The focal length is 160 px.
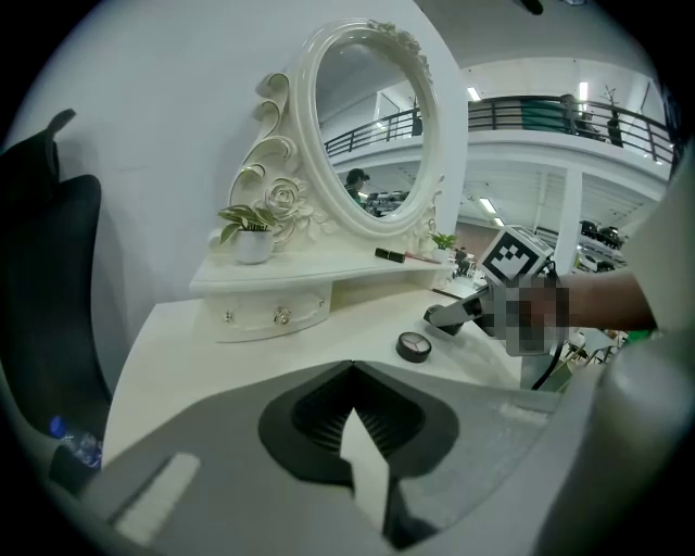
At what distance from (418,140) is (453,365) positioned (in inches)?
148.44

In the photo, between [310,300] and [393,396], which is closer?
[393,396]

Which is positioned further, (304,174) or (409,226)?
(409,226)

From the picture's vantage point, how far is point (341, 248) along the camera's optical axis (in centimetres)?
37.3

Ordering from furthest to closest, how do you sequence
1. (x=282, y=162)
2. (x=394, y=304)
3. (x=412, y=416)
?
(x=394, y=304)
(x=282, y=162)
(x=412, y=416)

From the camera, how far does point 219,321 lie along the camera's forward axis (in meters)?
0.161

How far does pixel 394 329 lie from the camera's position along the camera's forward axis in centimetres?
27.2

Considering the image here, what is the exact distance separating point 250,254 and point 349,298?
0.229 meters

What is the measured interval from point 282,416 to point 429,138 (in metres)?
0.767

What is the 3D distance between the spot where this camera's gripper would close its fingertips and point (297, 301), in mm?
129

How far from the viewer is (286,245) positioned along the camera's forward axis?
0.291m

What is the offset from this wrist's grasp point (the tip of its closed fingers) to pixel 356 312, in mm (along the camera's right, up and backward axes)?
(7, -10, -202)

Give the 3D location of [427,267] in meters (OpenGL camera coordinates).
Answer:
(0.209, 0.031, -0.411)

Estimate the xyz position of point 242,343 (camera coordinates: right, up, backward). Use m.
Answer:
(-0.137, -0.083, -0.182)

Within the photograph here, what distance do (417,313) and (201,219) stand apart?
484 mm

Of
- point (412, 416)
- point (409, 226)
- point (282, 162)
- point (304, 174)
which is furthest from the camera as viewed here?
point (409, 226)

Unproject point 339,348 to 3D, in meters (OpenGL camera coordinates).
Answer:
(-0.013, -0.093, -0.212)

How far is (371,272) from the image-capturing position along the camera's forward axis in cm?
28.4

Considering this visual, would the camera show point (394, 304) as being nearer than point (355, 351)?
No

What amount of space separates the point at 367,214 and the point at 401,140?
383.0 centimetres

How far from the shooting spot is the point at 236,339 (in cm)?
17.7

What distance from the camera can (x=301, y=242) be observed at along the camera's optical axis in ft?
1.014

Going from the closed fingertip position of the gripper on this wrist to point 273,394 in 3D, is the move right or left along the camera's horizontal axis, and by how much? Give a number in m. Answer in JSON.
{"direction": "left", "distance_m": 0.043}

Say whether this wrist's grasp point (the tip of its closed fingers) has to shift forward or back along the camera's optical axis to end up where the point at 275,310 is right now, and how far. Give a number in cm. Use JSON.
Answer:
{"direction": "forward", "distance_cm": 8.2}

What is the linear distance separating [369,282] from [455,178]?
0.711m

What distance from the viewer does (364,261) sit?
32.9 centimetres

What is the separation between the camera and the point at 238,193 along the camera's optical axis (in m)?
0.210
